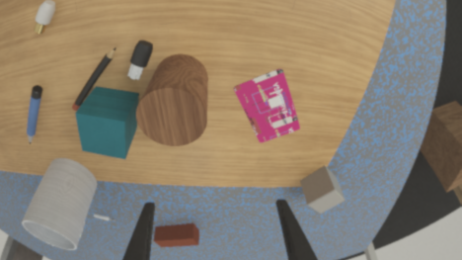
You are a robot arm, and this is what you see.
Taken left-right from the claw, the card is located 2.5 inches right.
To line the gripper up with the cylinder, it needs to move 1.0 inches left.
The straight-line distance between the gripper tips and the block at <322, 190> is 8.5 inches.
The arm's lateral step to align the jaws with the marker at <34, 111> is 8.6 inches left.
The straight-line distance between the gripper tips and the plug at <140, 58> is 5.5 inches.
